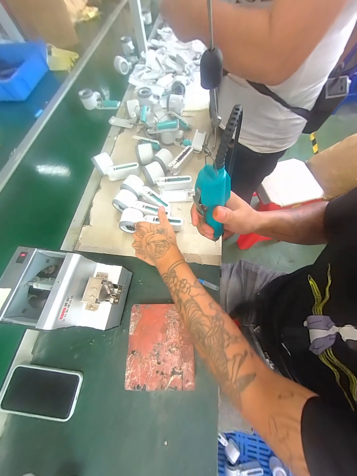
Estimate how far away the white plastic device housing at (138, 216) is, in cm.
43.3
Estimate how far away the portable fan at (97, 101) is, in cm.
69.8
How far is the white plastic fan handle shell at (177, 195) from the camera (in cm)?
48.7
